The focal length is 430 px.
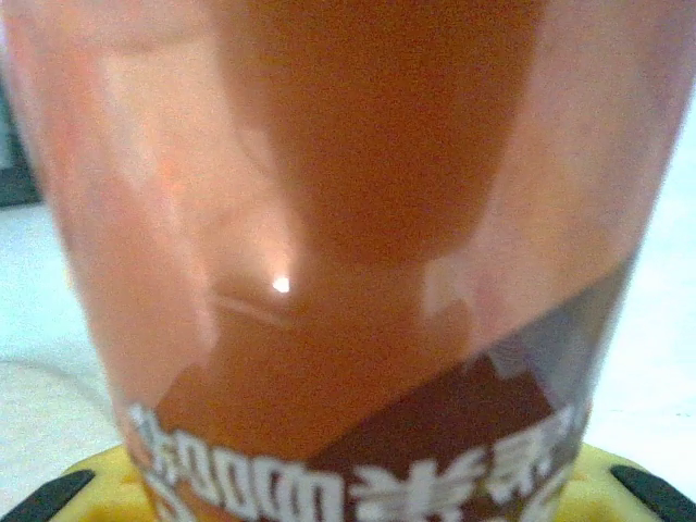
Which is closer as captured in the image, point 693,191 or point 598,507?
point 598,507

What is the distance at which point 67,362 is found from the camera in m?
0.29

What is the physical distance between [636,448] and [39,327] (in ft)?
1.24

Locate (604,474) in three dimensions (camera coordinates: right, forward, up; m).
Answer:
(0.037, 0.060, -0.030)

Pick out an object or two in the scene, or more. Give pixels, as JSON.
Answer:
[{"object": "bottle", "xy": [348, 218]}]

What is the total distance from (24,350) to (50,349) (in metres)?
0.02

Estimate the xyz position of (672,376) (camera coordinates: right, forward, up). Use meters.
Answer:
(0.169, 0.217, -0.059)

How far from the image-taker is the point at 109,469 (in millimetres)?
63

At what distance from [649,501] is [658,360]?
0.20 m

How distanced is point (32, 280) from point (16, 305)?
2.3cm

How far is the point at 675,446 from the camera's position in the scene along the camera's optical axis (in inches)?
8.60

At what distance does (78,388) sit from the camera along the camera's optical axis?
29.4cm

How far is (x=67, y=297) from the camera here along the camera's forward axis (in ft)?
0.95

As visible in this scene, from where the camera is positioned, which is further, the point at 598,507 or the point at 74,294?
the point at 74,294

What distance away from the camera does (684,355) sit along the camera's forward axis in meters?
0.21

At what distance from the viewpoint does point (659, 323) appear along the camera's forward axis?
216 mm

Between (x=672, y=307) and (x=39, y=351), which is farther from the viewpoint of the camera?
(x=39, y=351)

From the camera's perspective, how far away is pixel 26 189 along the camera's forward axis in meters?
0.26
